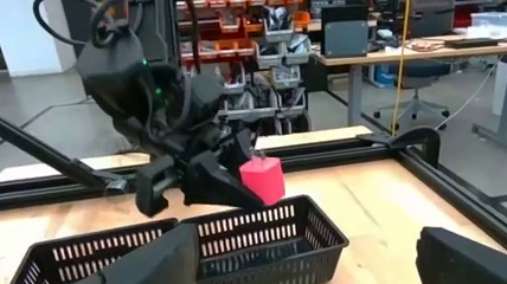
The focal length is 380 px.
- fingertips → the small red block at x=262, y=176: 26cm
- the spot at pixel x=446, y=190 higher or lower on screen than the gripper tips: higher
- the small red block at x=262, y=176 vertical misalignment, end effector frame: down 8cm
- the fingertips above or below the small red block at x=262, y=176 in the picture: below
